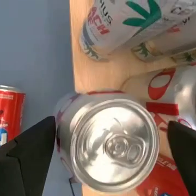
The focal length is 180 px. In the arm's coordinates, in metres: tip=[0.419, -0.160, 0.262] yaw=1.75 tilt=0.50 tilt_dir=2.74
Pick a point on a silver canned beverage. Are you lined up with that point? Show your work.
Silver canned beverage: at (109, 144)
Where the gripper would land: (115, 128)
Offset right in the picture ≈ -0.010 m
Offset up in the picture ≈ -0.005 m
Picture right, in the arm's axes = (cos(yaw), sin(yaw)) = (cos(1.75), sin(1.75)) = (-0.178, 0.984)
Picture up, in the arm's axes = (-sin(yaw), cos(yaw)) = (-0.984, -0.178)
Move = offset right × picture right + offset up × picture up = -0.010 × (-0.178, 0.984) + (-0.005) × (-0.984, -0.178) = (0.007, -0.009) m
Goal = tip + move = (0.419, -0.160) + (0.007, -0.009) = (0.426, -0.169) m
Distance to move = √(0.007² + (-0.009)²) = 0.011 m
Lined up (within 0.02 m)? 0.011 < 0.02, so yes
